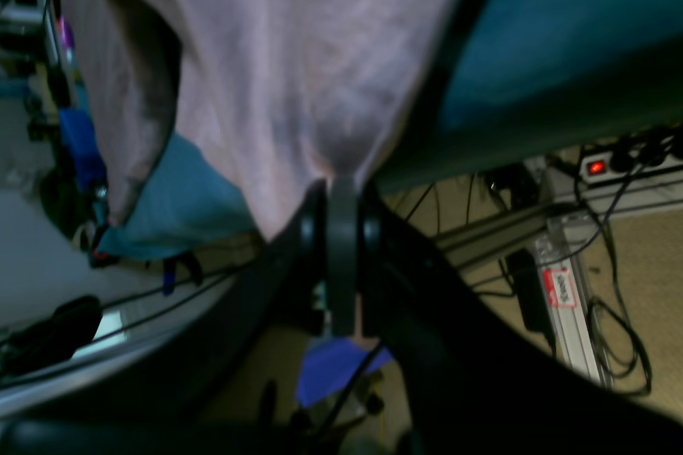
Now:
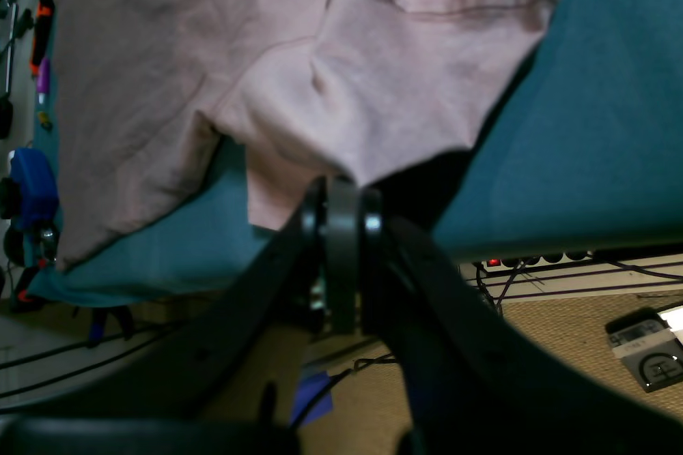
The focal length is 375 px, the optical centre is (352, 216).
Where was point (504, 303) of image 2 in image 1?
[613, 218]
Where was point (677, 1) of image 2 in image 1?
out of view
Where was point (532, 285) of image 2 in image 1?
[654, 193]
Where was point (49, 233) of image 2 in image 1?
[103, 191]
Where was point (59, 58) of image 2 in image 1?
[67, 2]
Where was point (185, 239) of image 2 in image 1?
[182, 176]
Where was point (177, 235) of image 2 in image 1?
[176, 173]
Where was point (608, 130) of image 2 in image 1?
out of view
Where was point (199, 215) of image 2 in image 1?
[185, 144]
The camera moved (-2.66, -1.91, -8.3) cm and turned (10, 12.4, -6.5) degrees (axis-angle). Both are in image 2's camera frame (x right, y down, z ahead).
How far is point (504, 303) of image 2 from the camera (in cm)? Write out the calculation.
Same point in image 1: (613, 218)
Lens distortion: small
With the camera's turn undone = (613, 218) rotated by (-10, -12.4, 6.5) degrees = (506, 303)
Shift in x = 506 − 504 = 2 px, too small to triangulate
Depth by eye ≈ 88.2 cm
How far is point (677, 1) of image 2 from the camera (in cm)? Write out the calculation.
Same point in image 1: out of view, so can't triangulate
Depth by eye ≈ 11.4 cm
